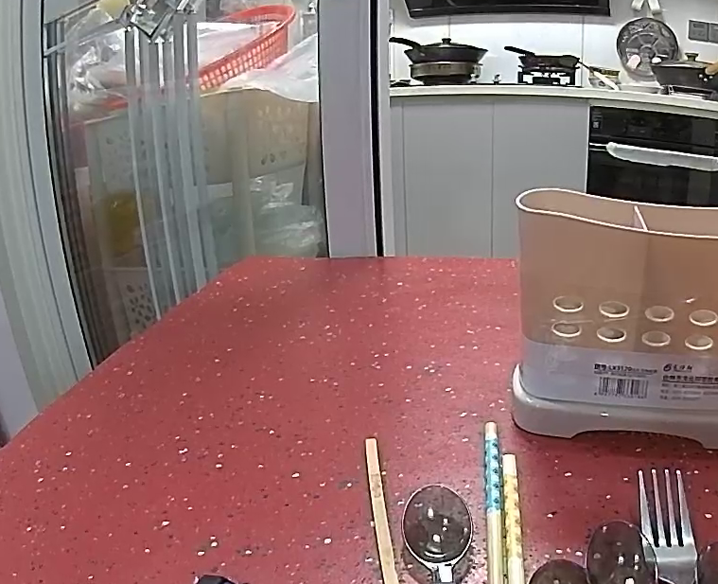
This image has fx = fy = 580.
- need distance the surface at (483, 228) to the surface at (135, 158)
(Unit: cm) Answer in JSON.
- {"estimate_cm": 154}
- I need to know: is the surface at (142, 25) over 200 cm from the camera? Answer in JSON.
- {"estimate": false}
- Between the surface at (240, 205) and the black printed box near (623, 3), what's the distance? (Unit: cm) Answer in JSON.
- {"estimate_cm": null}
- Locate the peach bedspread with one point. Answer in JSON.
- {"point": null}
